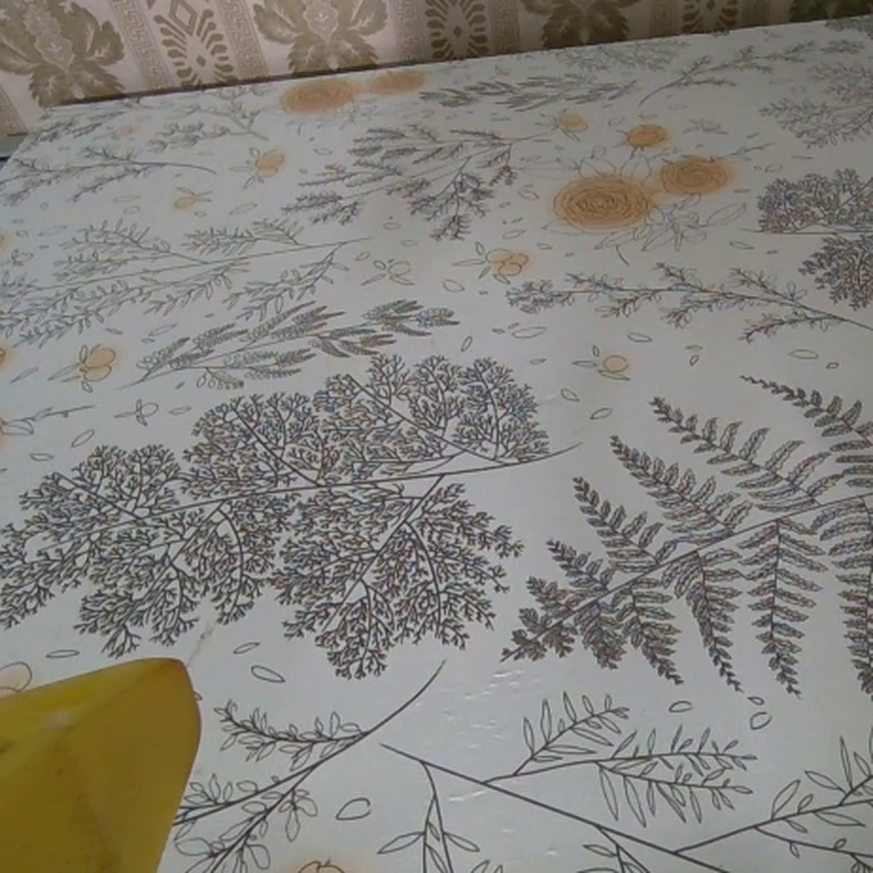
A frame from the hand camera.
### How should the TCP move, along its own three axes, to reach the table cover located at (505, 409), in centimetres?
1.5 centimetres to the left, then 2.3 centimetres down, then 13.4 centimetres forward.

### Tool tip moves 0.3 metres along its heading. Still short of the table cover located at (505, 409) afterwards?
No.

